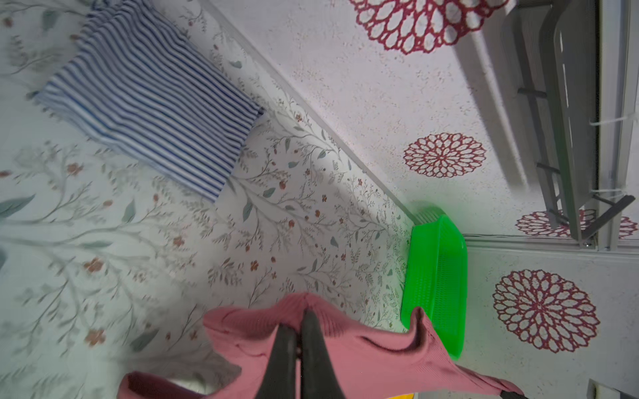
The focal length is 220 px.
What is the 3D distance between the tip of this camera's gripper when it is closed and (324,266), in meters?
0.381

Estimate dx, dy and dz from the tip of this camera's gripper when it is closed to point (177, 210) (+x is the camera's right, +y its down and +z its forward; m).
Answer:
(-0.177, -0.034, 0.216)

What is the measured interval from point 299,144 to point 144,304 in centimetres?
34.3

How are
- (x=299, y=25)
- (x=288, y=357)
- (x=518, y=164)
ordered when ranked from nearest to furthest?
(x=288, y=357) < (x=299, y=25) < (x=518, y=164)

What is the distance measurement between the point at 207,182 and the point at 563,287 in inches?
38.81

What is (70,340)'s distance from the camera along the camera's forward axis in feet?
0.783

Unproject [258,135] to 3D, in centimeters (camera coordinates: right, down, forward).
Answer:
(-8.3, -10.4, 39.8)

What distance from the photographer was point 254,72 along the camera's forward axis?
40.6 centimetres

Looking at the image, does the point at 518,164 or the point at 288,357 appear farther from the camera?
the point at 518,164

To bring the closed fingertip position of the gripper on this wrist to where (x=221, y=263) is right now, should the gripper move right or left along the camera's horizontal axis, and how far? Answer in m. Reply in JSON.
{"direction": "left", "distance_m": 0.127}

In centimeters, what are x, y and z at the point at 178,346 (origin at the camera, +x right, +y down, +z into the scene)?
(-16.8, 18.6, 29.8)

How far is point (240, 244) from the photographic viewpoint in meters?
0.360

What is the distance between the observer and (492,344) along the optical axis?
0.699m

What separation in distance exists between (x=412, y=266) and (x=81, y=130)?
2.566 feet

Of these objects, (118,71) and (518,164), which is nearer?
(118,71)

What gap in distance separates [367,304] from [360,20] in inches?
21.16

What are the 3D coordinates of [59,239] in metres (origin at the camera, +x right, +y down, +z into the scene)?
(-0.265, 0.042, 0.240)

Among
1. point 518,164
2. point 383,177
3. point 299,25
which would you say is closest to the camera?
point 299,25

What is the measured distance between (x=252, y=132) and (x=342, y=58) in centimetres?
20.8

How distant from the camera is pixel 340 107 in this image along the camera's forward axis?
50.1 cm

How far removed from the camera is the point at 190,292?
311mm

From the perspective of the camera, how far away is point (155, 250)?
0.292 metres

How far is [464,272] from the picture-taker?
0.793 m

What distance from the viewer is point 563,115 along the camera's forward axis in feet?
0.871

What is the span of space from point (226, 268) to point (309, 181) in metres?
0.221

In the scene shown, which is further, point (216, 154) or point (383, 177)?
point (383, 177)

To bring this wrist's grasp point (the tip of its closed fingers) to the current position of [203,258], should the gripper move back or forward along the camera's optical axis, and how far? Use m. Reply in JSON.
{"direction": "forward", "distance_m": 0.230}
